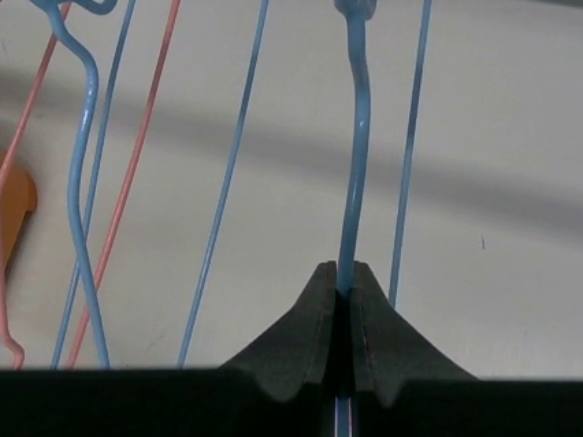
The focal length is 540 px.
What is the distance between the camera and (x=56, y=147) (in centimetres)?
67.4

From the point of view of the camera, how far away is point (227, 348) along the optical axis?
0.571 m

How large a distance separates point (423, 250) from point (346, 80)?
8.46 inches

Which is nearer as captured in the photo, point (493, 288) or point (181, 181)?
point (493, 288)

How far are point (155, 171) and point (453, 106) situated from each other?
0.349 meters

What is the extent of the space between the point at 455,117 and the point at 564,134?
11.8 cm

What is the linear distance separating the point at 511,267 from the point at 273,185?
269 mm

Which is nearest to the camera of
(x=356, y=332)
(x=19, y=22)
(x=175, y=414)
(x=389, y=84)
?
(x=175, y=414)

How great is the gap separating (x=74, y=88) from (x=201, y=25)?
17.6cm

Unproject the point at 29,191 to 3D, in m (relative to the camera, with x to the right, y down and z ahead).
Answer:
(-0.300, -0.032, 0.646)

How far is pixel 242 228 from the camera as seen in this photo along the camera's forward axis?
59.8cm

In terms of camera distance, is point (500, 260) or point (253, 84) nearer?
point (500, 260)

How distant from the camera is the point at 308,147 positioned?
60.2 cm

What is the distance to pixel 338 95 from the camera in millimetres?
607

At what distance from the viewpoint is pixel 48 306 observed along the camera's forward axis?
2.062 ft

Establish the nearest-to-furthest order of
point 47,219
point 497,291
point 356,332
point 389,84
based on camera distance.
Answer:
point 356,332 → point 497,291 → point 389,84 → point 47,219

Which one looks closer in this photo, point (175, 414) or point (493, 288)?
point (175, 414)

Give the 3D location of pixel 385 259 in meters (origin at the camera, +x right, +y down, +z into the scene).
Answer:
(0.099, 0.043, 0.555)

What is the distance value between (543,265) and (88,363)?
0.494 meters

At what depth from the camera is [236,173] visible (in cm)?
61.4

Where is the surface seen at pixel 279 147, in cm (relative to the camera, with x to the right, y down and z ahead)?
(-1.2, -8.1, 60.9)

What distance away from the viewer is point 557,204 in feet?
1.727

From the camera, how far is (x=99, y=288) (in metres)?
0.620
